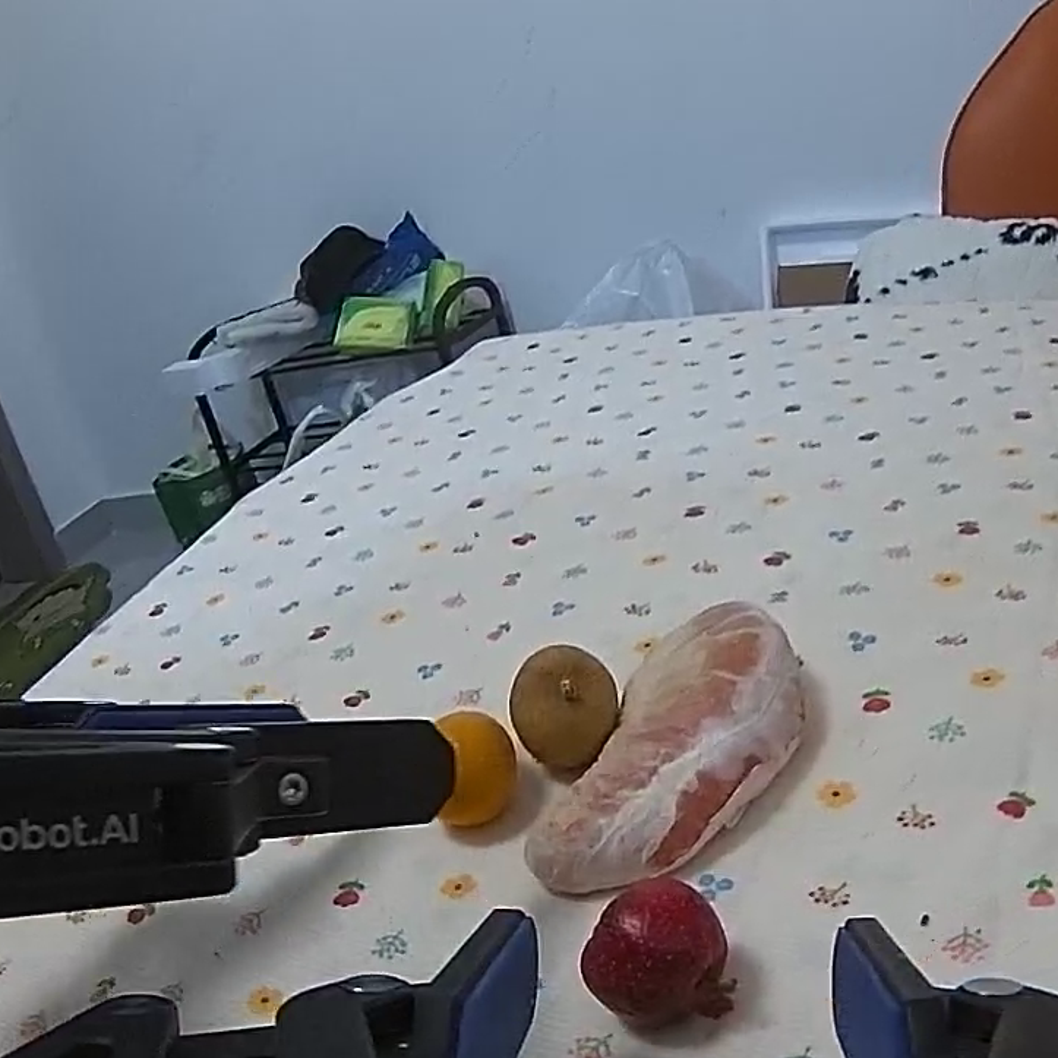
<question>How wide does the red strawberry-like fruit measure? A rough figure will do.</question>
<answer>0.03 m.</answer>
